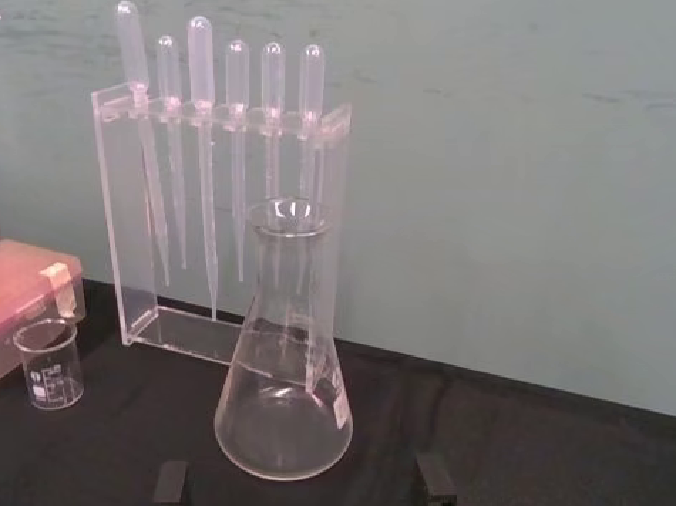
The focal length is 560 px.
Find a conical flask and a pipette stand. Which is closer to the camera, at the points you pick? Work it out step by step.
Conical flask: at (283, 418), depth ≈ 32.2 cm
Pipette stand: at (170, 319), depth ≈ 45.5 cm
Depths: 32.2 < 45.5
Closer to the camera: conical flask
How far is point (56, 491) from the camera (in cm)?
31.4
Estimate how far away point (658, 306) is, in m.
0.58
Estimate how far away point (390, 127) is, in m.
0.60
